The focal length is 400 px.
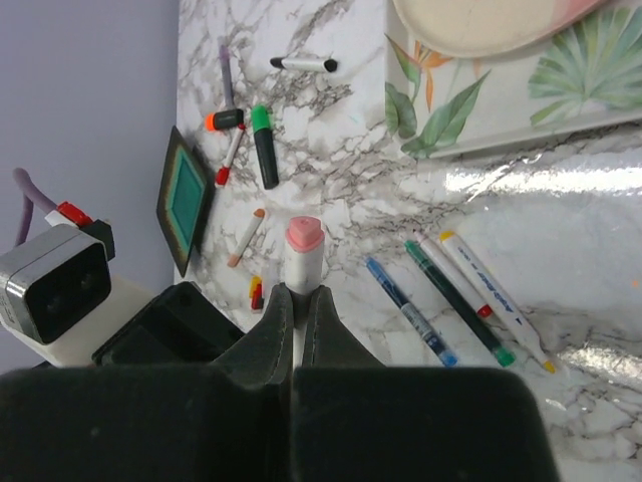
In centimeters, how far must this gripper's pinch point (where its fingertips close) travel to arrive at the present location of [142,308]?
11.3

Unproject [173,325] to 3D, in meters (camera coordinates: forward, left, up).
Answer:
(0.200, 0.077, -0.042)

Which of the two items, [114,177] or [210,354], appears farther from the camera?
[114,177]

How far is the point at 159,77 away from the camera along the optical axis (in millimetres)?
805

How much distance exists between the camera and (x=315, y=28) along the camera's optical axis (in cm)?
41.9

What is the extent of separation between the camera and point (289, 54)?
0.460 meters

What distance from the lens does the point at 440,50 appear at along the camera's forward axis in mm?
273

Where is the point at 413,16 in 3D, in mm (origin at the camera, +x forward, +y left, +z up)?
(295, -68, 171)

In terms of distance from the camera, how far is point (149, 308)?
0.202m

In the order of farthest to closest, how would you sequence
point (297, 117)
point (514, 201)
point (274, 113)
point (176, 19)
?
1. point (176, 19)
2. point (274, 113)
3. point (297, 117)
4. point (514, 201)

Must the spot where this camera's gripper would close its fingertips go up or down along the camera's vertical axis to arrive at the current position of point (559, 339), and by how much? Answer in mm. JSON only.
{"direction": "down", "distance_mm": 38}

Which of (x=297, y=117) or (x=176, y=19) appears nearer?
(x=297, y=117)

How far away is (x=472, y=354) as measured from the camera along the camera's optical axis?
278 millimetres

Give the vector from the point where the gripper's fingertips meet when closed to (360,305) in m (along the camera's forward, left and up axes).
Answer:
(0.222, -0.041, -0.039)

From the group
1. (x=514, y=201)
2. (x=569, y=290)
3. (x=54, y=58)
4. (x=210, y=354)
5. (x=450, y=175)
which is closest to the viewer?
(x=210, y=354)

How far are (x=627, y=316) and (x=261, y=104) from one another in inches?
17.73

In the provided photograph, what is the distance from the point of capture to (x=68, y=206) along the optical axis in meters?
0.195

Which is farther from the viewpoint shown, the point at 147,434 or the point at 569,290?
the point at 569,290

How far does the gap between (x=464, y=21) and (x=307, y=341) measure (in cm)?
26.0

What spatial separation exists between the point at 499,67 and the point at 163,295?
24.7 centimetres

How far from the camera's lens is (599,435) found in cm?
21.6

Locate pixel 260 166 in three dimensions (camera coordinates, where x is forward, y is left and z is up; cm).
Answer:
(49.4, 7.9, 9.6)

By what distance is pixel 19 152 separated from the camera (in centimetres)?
68.5

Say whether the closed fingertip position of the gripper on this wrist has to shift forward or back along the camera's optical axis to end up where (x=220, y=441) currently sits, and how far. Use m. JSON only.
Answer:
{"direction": "back", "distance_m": 0.107}

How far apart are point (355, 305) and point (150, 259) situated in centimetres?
61.5

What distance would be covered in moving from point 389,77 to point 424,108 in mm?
39
